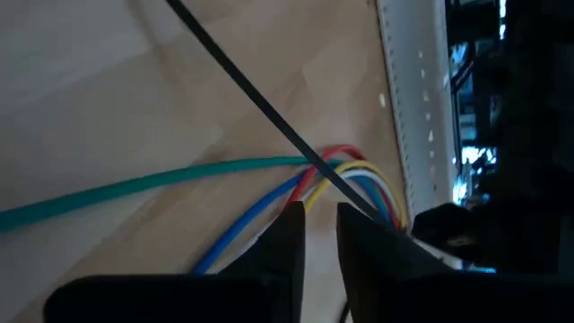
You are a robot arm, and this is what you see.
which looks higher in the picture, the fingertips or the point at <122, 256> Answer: In the picture, the fingertips appear higher than the point at <122, 256>.
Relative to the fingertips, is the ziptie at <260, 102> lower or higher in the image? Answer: In the image, the ziptie at <260, 102> appears higher than the fingertips.
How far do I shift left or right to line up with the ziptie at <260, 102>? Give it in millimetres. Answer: Something like 25 millimetres left.
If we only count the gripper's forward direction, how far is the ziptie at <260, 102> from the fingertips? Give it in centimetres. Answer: 5.2 centimetres more.
